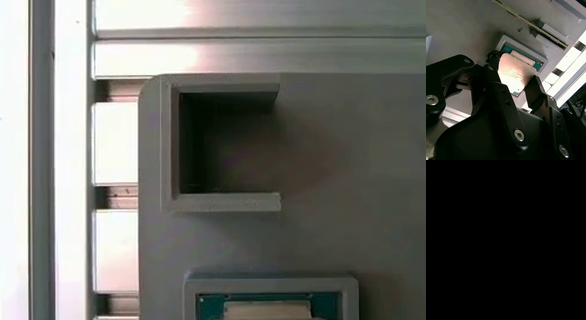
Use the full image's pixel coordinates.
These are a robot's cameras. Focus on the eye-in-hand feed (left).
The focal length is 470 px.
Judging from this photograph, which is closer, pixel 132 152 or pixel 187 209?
pixel 187 209

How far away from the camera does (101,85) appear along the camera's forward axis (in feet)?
0.597

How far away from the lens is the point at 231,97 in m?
0.141

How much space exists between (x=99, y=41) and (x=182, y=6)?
0.034m

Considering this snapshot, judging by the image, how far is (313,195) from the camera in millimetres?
166

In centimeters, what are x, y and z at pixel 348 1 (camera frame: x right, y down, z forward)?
(5.1, -6.0, 17.5)

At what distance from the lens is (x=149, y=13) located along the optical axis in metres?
0.179

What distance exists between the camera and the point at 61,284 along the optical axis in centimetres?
17.7

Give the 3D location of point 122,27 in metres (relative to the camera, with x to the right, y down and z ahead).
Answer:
(-0.034, -0.050, 0.180)

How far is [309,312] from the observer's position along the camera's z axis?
0.151 meters

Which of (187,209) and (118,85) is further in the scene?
(118,85)

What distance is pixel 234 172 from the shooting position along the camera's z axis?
16.8cm

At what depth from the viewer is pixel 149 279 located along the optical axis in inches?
6.59

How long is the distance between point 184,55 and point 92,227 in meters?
0.073

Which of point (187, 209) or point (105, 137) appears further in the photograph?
point (105, 137)

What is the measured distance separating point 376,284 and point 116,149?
0.108 metres

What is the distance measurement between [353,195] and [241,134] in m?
0.046
